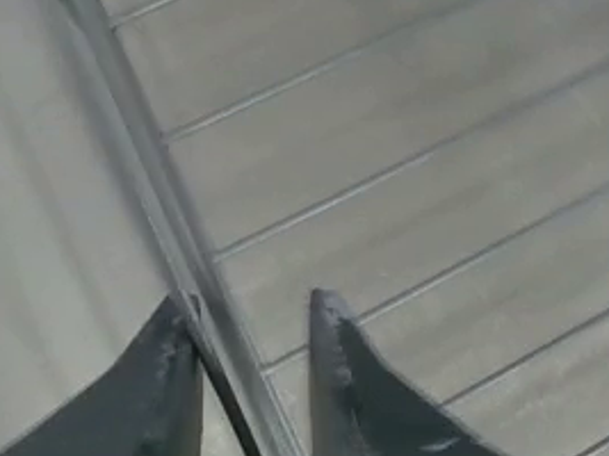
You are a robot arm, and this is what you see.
- How far away from the viewer does the spot at [416, 288] sit? Give it in centimetres. Number only.
= 25.0
- Based on this photo, what's the distance between the spot at [416, 288] and the spot at [309, 277]? Give it in centimetres. Number only.
= 3.1
- Tell me the distance from the viewpoint to the spot at [309, 277]. Give it in centimetres. Number only.
= 24.1
- Compute the depth of the spot at [509, 169] in camera coordinates. Give it in centimetres. Number only.
= 25.5
